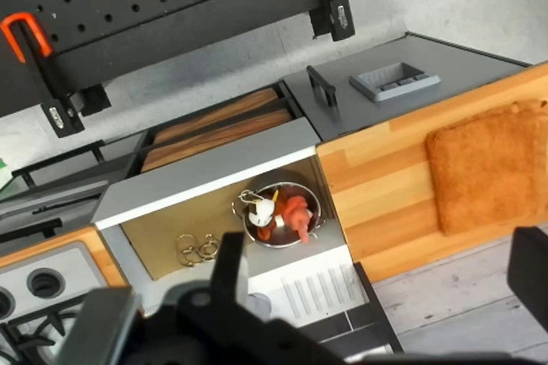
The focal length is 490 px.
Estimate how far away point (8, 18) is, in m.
0.417
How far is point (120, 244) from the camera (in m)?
0.724
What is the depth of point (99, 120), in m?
1.163
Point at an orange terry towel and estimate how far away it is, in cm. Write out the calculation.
Location: (488, 152)
Opposite edges: (433, 181), (546, 153)
Size in pixels = sqrt((546 - 433)**2 + (181 - 153)**2) = 116 px
Actual size ~ 15.9 cm
Distance = focal length * actual size / size in pixels = 490 * 15.9 / 116 = 67.2 cm
